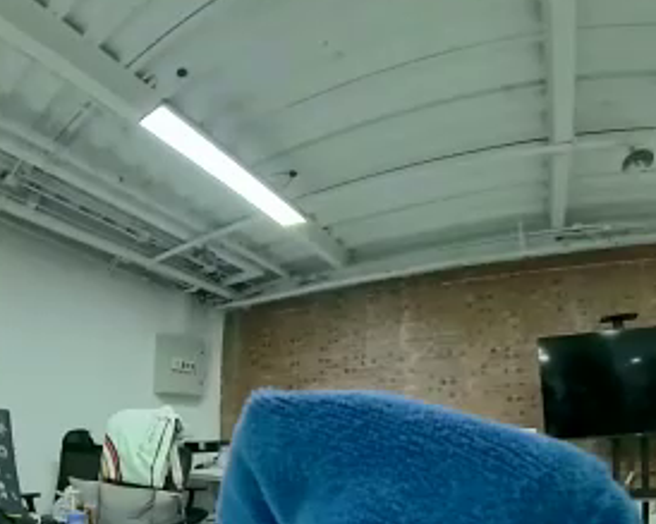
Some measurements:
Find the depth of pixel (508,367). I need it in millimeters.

Its depth is about 2543 mm.

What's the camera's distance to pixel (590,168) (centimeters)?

Pixel (590,168) sits about 228.2 cm away.

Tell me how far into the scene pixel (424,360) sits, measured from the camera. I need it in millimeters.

2917 mm from the camera.

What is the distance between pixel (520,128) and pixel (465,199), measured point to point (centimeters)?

Looks like 85.0 cm.

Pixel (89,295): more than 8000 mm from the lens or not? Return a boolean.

false

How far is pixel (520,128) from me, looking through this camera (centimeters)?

Around 210.8 cm.

